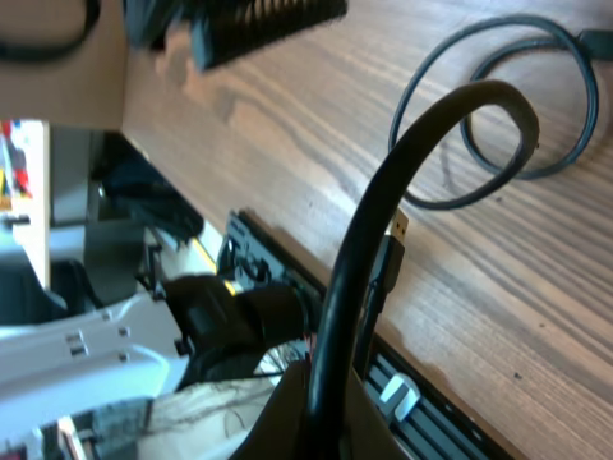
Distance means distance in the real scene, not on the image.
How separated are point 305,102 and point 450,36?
15.8 cm

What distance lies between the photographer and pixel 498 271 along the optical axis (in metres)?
0.292

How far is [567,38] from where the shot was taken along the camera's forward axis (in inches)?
9.40

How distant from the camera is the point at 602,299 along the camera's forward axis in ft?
0.807

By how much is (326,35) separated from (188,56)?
26.4 cm

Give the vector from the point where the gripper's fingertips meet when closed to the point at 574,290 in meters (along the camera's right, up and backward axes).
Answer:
(0.168, -0.004, -0.163)

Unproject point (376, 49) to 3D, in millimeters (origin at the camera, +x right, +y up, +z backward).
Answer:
(59, 151, -343)

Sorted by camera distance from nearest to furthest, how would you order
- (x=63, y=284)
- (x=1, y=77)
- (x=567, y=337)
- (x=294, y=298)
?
(x=567, y=337)
(x=294, y=298)
(x=1, y=77)
(x=63, y=284)

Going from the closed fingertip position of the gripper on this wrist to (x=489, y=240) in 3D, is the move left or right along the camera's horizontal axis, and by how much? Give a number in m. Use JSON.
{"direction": "right", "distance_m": 0.129}

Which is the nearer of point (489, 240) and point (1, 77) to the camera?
point (489, 240)

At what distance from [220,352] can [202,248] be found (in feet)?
6.567

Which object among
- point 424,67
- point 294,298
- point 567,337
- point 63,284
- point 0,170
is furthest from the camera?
point 63,284

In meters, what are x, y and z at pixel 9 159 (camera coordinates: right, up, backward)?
(-1.299, 0.311, -1.850)

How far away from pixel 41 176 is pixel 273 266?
66.80 inches

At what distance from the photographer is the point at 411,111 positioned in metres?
0.327

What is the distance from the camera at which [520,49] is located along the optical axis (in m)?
0.261

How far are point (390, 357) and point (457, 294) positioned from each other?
0.289ft

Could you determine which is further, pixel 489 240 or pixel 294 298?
pixel 294 298

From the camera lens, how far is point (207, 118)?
0.550 metres

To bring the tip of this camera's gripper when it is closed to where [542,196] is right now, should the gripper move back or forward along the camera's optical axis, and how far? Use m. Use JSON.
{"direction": "forward", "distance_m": 0.169}

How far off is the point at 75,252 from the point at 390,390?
2.497 metres

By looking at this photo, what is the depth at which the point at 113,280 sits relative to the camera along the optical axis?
2709 millimetres

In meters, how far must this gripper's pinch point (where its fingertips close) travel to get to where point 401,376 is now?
0.274

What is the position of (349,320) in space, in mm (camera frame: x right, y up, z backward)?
(7, -16, -71)

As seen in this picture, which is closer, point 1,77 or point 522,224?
point 522,224

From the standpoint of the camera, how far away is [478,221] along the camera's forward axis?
29.8 cm

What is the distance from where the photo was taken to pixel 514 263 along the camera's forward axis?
0.283 m
